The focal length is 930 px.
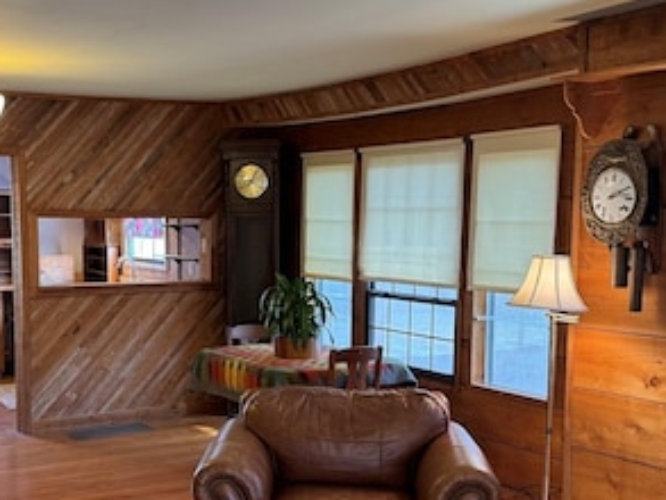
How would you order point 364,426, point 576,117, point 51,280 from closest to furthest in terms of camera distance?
point 364,426
point 576,117
point 51,280

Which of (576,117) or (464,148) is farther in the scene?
(464,148)

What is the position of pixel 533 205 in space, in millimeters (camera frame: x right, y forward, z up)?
(1121, 5457, 243)

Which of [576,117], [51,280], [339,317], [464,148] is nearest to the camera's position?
[576,117]

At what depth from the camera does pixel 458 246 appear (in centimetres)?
598

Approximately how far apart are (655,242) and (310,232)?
11.2ft

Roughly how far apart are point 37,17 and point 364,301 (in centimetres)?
344

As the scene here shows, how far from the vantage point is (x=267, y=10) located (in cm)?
409

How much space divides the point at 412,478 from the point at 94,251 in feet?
19.6

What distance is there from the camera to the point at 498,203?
18.6 ft

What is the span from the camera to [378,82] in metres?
5.97

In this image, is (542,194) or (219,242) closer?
(542,194)

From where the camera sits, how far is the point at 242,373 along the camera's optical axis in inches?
220

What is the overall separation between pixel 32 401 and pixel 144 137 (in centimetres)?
221

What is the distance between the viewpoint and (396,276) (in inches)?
255

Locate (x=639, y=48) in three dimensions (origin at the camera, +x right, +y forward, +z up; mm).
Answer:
(1296, 4201, 849)

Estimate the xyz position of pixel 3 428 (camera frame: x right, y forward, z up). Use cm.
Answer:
(-255, 692, -138)

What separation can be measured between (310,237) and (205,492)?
13.5 feet

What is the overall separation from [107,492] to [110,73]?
2.58 meters

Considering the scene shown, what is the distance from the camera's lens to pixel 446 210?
6077 millimetres

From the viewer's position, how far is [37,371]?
6.83 metres

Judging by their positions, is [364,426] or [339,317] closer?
[364,426]

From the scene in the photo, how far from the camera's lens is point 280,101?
6.93 m
